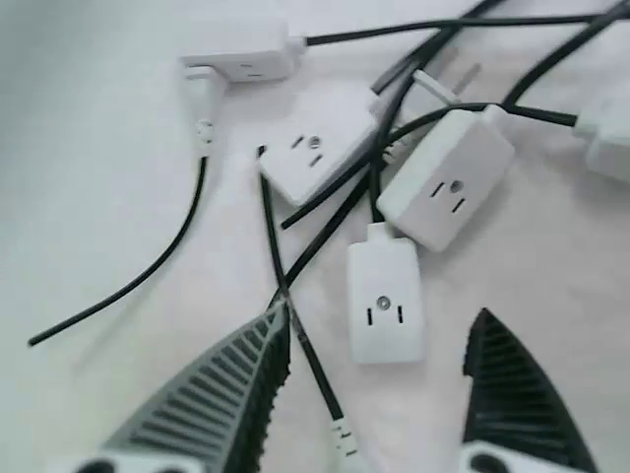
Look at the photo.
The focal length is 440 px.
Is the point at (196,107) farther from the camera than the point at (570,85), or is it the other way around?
The point at (196,107)
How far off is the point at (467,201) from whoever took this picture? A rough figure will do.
About 7 in
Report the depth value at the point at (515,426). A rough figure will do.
About 4 in
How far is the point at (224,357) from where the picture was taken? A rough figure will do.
About 4 in
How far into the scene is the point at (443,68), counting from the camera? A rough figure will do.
About 8 in
